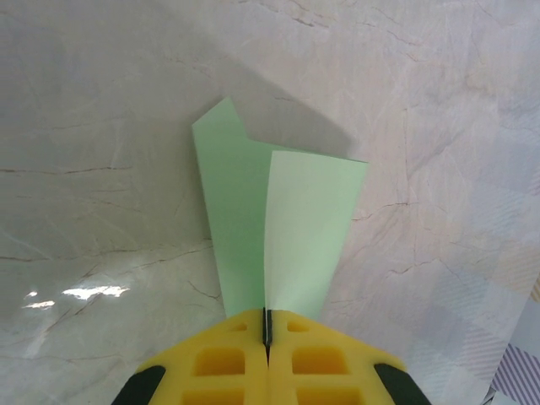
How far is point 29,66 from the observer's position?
76 millimetres

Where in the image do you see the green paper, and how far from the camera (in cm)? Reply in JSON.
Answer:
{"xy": [287, 229], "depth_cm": 14.2}

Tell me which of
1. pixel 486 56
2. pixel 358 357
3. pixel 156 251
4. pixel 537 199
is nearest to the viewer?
pixel 358 357

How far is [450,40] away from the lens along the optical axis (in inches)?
6.97

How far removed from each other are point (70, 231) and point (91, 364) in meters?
0.047

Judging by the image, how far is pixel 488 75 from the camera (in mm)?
216

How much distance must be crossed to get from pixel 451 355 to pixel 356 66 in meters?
0.353

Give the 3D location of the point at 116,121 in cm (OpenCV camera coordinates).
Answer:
(-4.1, -2.3, 9.1)

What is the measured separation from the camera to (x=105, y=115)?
0.291ft

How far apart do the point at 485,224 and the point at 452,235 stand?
6.5 cm

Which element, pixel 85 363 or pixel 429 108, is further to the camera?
pixel 429 108

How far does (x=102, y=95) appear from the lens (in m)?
0.087

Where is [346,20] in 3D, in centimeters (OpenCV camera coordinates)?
(3.2, -7.2, 12.9)

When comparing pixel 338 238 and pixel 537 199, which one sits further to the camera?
pixel 537 199

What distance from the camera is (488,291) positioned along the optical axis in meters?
0.369

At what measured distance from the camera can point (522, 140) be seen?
0.955ft

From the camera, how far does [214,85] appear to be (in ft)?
0.343

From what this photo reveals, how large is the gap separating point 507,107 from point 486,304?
9.48 inches
